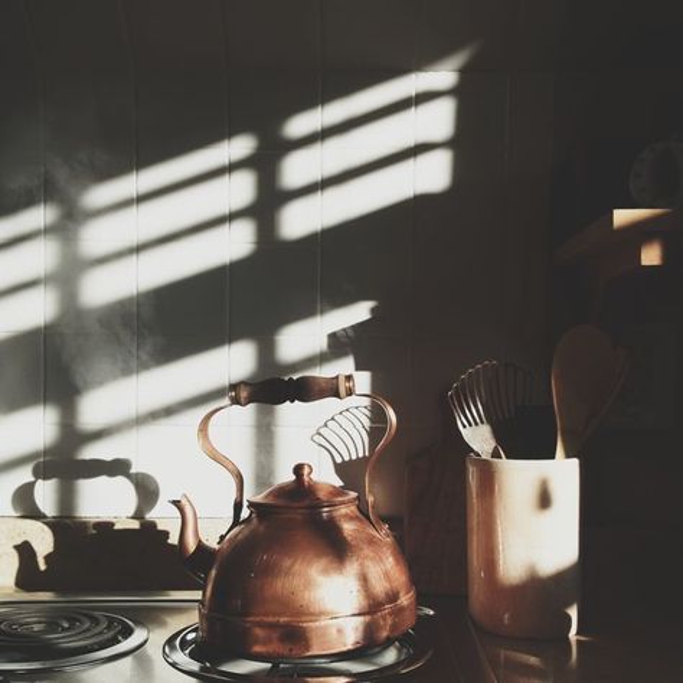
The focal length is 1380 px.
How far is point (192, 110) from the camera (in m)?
1.523
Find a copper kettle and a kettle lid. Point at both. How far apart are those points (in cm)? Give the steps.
Copper kettle: pixel (298, 554), depth ≈ 120.7 cm
Kettle lid: pixel (303, 492), depth ≈ 125.9 cm
Difference in the image plane ≈ 4.8 cm
Depth difference = 125.9 - 120.7 = 5.2 cm
Straight-line distance = √(difference in the image plane² + depth difference²) = √(4.8² + 5.2²) = 7.1 cm
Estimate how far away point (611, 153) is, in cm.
140.3
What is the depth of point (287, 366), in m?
1.521
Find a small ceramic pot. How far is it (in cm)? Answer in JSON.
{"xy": [523, 546], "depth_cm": 130.4}
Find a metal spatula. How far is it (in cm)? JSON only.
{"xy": [490, 405], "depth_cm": 145.4}
